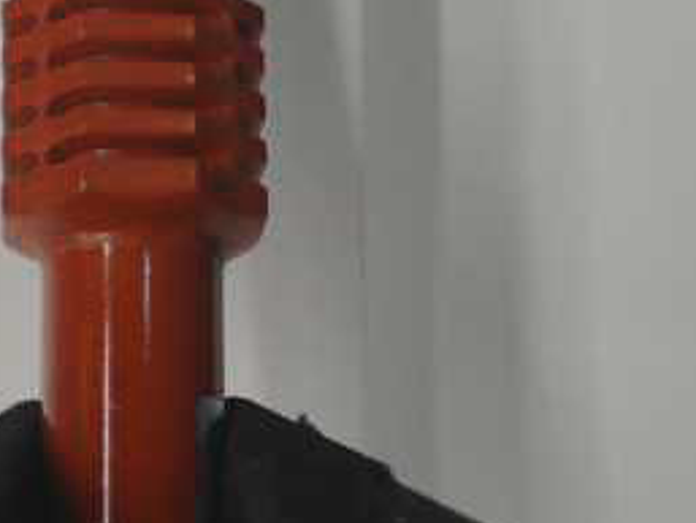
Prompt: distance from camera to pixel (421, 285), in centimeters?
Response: Approximately 22.7 centimeters.

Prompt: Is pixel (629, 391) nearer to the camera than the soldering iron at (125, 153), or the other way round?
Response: Pretty sure it's the soldering iron at (125, 153).

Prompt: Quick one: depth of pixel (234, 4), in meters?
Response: I'd say 0.157 meters.

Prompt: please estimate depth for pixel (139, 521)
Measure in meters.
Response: 0.145 meters.

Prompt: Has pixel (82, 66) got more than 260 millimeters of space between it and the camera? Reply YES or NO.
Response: NO

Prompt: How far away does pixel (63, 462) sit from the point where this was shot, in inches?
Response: 5.8 inches or so.

